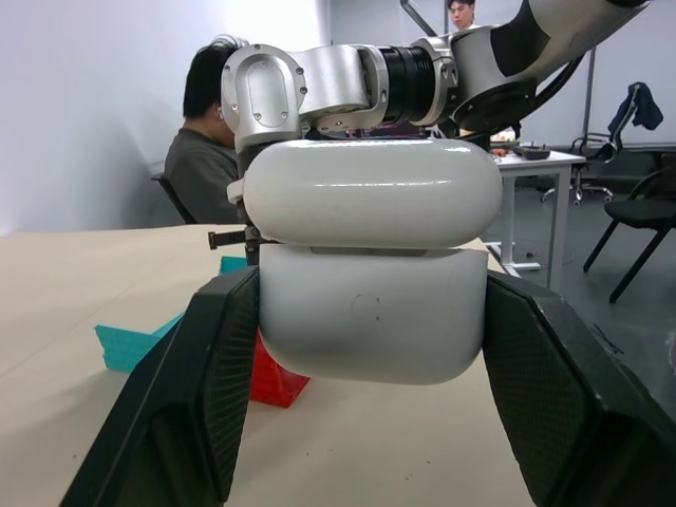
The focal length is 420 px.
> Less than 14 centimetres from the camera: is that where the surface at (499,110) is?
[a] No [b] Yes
a
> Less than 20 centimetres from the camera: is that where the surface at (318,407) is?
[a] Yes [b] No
b
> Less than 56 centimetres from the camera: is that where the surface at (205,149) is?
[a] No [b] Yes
a
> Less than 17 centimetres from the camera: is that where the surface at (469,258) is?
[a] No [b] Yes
b
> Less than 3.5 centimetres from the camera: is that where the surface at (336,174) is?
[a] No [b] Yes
a
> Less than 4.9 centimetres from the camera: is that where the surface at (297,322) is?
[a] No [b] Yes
a
